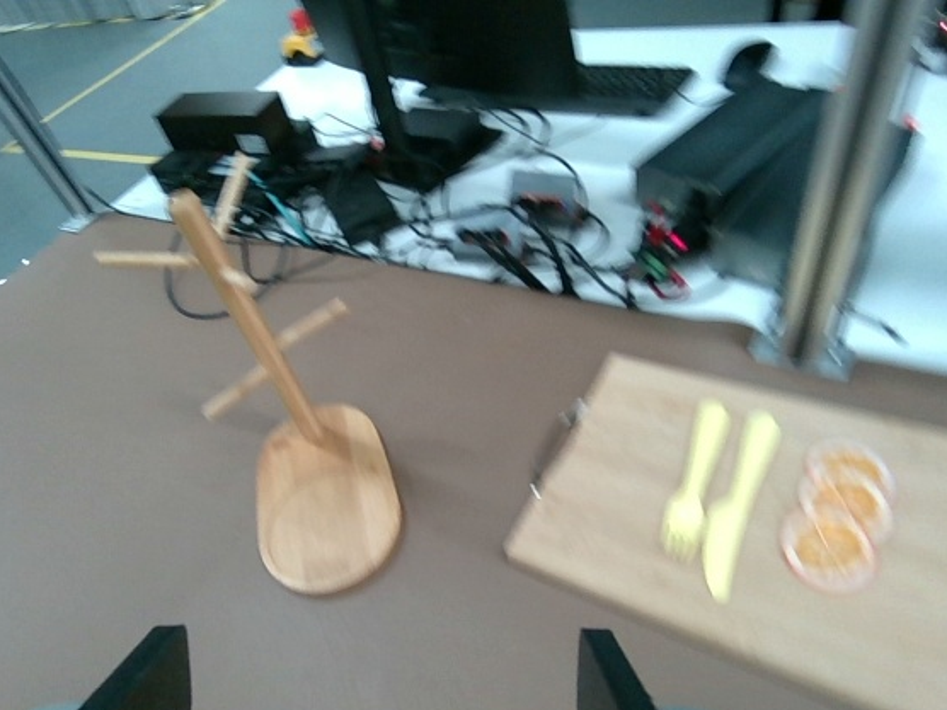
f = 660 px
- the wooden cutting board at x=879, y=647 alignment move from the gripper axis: 31.3 centimetres right; 11.5 centimetres down
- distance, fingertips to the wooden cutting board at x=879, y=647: 42.4 centimetres
